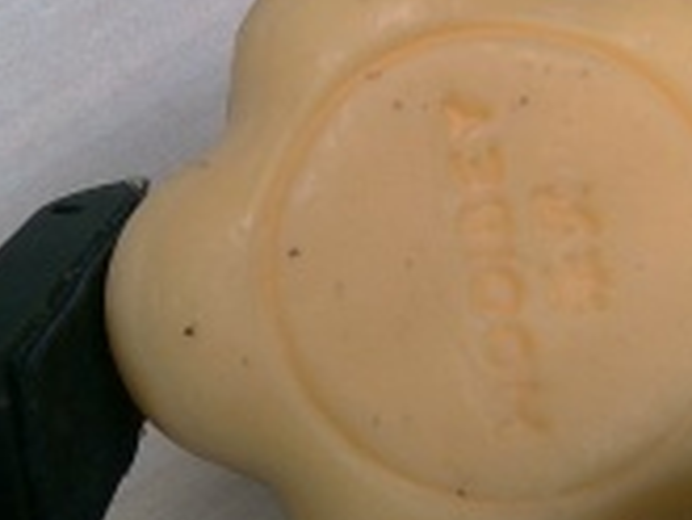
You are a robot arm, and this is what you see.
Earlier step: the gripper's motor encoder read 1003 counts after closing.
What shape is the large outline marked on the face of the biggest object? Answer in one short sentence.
The outline is a circle.

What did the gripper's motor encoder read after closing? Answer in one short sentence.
The encoder read 1003 counts.

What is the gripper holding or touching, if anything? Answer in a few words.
a pale orange, soap-like object with scalloped edges

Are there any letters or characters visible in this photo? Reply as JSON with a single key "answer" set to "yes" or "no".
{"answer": "yes"}

Is the spot at pixel (119, 77) at a shallower depth than the spot at pixel (576, 207)?
no

What's the distance between the orange flower-shaped soap near (476, 295) and the spot at pixel (358, 253)?
roughly 1.0 cm

how far away is the orange flower-shaped soap near (476, 295) from the camera in this shot
roughly 7.2 cm

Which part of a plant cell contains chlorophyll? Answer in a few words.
the chloroplasts

